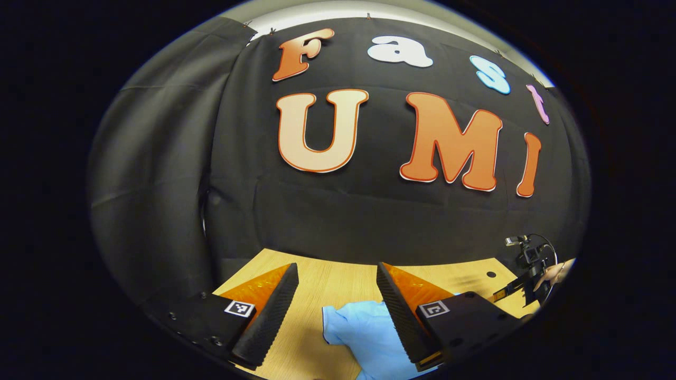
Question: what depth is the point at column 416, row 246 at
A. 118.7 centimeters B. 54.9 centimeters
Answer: B

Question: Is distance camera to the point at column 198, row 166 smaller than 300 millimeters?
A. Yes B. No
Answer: B

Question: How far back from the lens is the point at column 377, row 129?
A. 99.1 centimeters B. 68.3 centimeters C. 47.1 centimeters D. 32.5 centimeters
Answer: C

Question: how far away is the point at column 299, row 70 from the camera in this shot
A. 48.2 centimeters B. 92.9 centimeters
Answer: A

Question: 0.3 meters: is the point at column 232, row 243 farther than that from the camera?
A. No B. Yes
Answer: B

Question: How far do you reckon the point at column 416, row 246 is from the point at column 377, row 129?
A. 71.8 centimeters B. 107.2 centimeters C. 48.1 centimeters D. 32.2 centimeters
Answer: C

